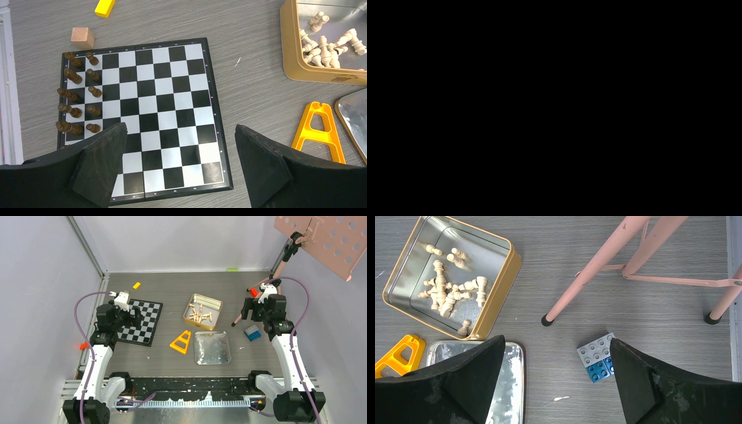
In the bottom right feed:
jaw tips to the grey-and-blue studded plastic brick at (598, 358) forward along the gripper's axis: 2 inches.
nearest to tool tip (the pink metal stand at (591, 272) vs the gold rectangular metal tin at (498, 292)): The pink metal stand.
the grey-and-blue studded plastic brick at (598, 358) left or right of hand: Right.
